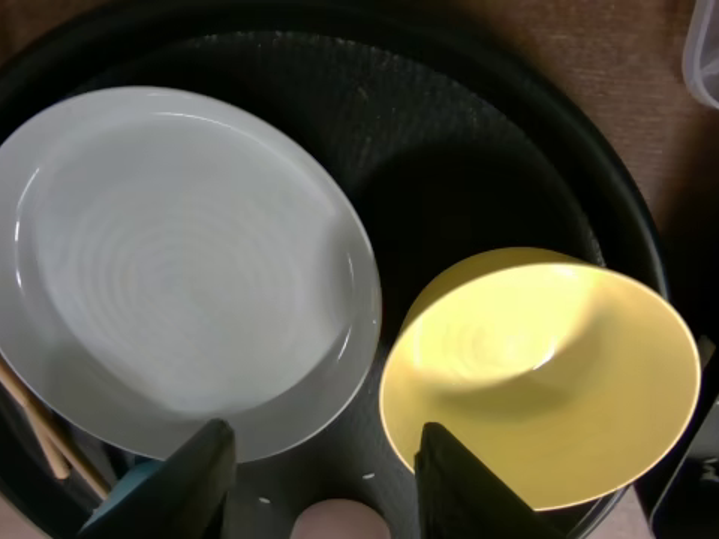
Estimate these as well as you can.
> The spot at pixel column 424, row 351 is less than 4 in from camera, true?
Nope.
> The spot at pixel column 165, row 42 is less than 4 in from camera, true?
Nope.
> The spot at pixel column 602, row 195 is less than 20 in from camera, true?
Yep.
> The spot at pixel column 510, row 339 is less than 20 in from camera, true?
Yep.
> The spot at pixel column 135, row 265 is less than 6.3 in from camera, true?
Nope.
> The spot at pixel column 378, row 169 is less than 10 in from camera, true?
Yep.
